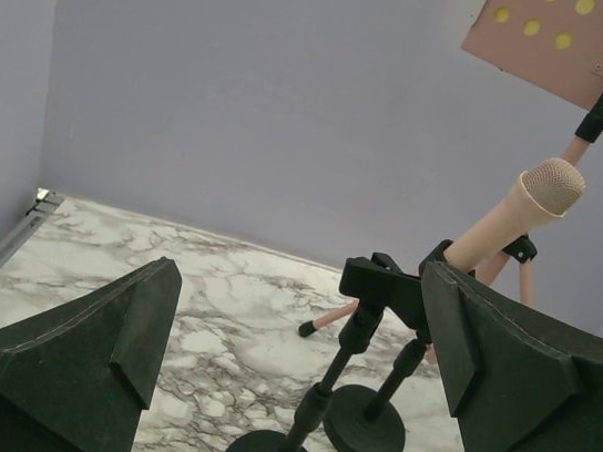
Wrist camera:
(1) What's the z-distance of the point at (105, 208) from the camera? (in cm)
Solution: 74.2
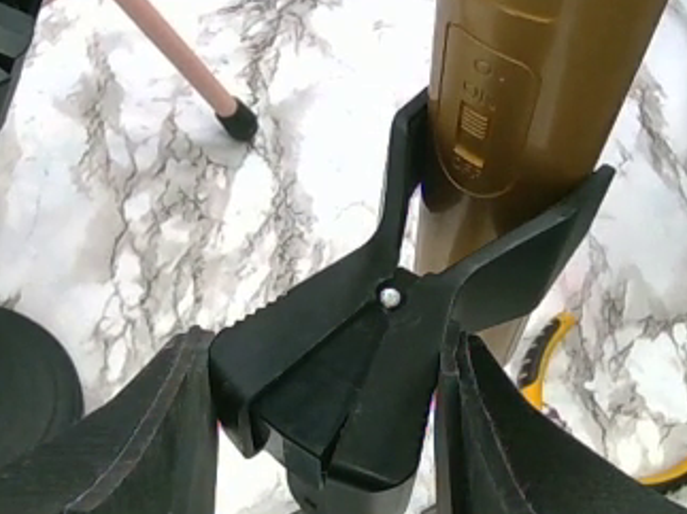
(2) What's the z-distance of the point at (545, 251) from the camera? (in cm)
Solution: 15.5
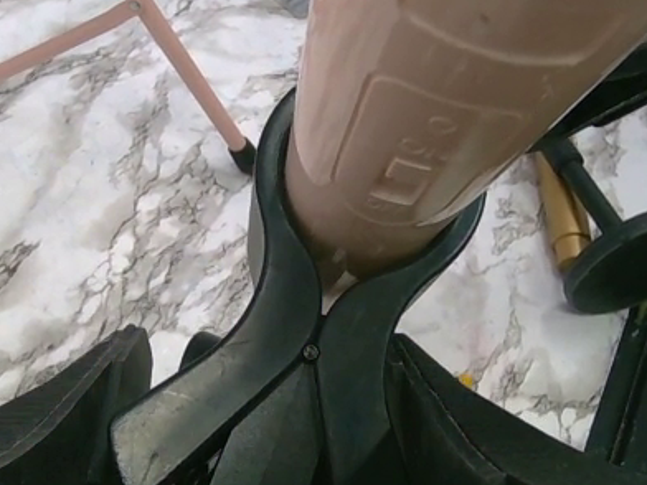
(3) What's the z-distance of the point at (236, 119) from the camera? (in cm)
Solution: 53.7
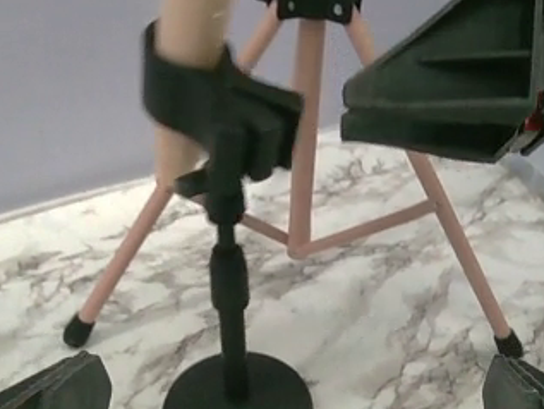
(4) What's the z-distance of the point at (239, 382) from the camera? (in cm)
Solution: 45.5
